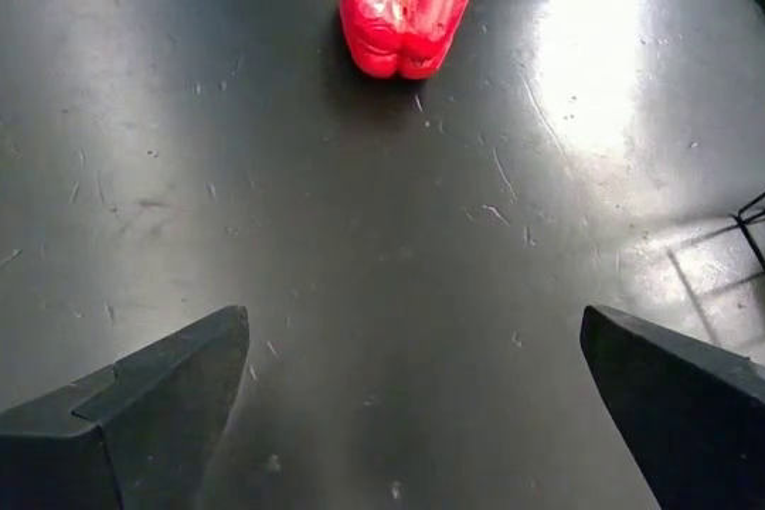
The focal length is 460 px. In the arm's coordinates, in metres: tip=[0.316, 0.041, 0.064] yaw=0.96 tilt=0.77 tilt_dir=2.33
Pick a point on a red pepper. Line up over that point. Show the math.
Red pepper: at (400, 33)
Spot straight below the gripper: (370, 378)
Error right in the picture ≈ 0.004 m
Error up in the picture ≈ 0.139 m
Picture right, in the arm's axes = (cos(yaw), sin(yaw)) = (cos(0.96), sin(0.96)) = (0.574, 0.819)
Picture up, in the arm's axes = (-sin(yaw), cos(yaw)) = (-0.819, 0.574)
Move = error right × picture right + error up × picture up = 0.004 × (0.574, 0.819) + 0.139 × (-0.819, 0.574) = (-0.112, 0.083) m
Target = tip + move = (0.316, 0.041) + (-0.112, 0.083) = (0.204, 0.124) m
Length of the move = √((-0.112)² + 0.083²) = 0.139 m
Lined up before the move (within 0.02 m)? 0.139 ≥ 0.02, so no
